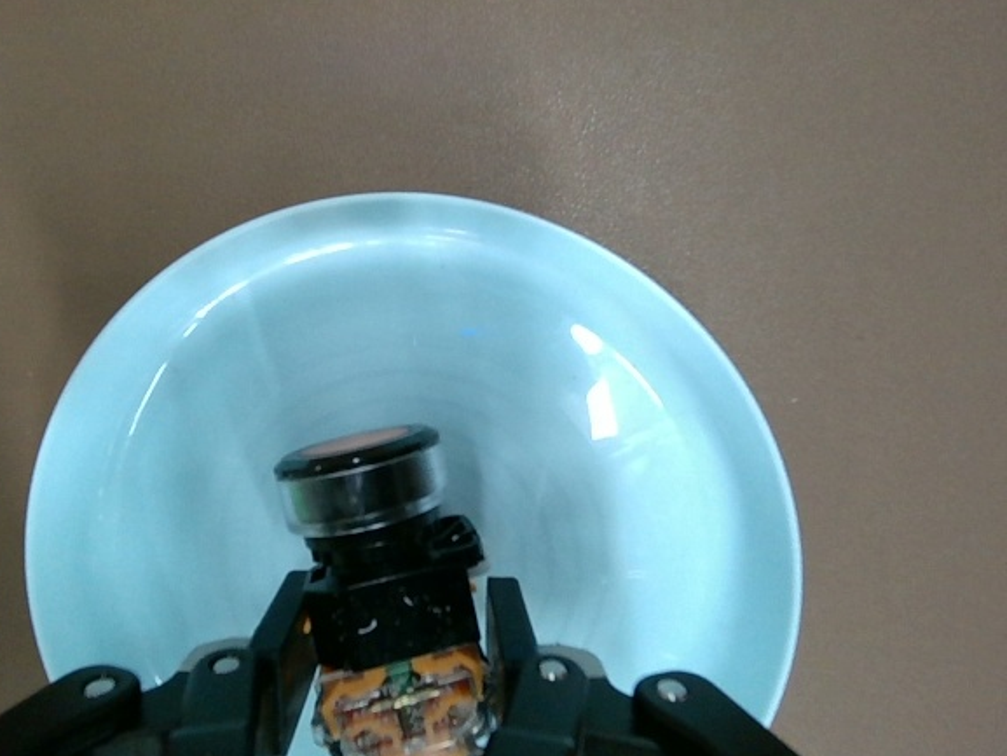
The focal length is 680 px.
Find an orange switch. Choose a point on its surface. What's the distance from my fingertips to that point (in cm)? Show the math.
Where the fingertips would meet: pixel (408, 615), depth ≈ 16.4 cm
Orange switch: pixel (370, 524), depth ≈ 14.0 cm
Forward = object depth - fingertip depth = 14.0 - 16.4 = -2.4 cm
Right of the fingertips ≈ -0.6 cm
Down from the fingertips ≈ -2.8 cm
Distance = √(forward² + right² + down²) = √((-2.4)² + (-0.6)² + (-2.8)²) = 3.7 cm
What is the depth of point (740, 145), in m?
0.16
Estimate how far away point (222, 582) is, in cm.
17.6
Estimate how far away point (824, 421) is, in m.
0.17
